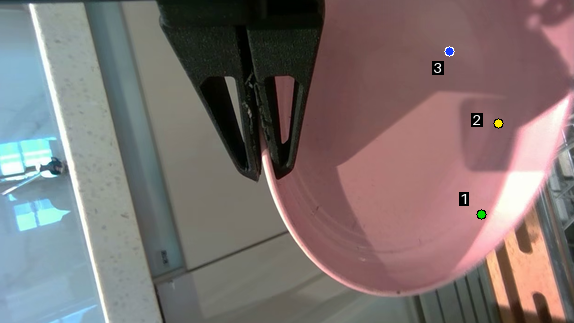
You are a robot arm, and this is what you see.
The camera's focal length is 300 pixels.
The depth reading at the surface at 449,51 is 7 inches.
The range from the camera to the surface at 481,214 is 7 inches.
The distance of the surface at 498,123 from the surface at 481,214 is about 2 inches.
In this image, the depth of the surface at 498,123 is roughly 8 inches.
